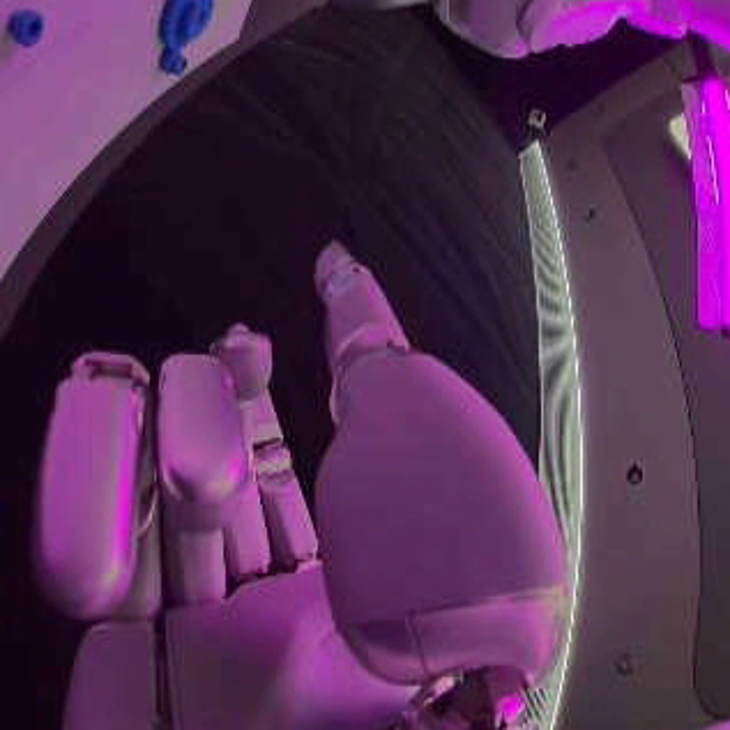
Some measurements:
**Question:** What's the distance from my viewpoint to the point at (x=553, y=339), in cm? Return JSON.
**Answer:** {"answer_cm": 159.2}

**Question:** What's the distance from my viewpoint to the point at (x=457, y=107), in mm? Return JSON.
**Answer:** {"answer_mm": 1750}

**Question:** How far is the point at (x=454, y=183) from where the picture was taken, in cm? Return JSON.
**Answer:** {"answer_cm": 140.0}

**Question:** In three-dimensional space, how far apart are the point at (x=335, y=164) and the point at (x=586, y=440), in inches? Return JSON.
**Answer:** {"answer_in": 60.1}

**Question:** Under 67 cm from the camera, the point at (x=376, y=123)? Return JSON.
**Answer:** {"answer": false}

